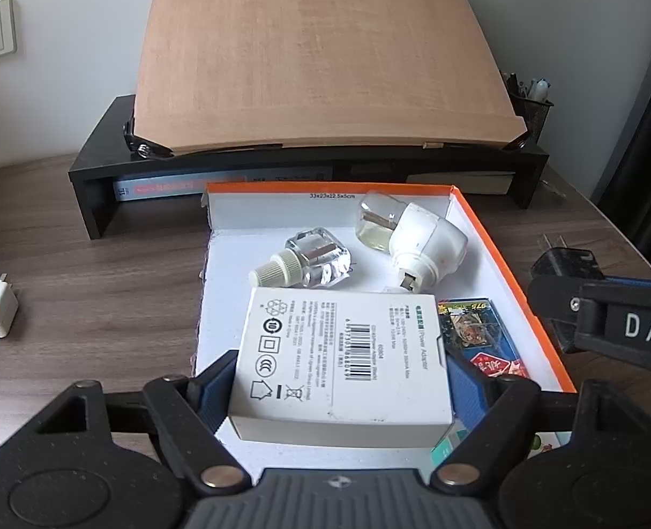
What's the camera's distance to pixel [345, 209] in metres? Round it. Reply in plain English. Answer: Its depth is about 0.36 meters.
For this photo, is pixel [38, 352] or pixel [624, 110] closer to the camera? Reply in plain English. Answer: It looks like pixel [38, 352] is nearer.
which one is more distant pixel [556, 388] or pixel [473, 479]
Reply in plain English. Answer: Pixel [556, 388] is more distant.
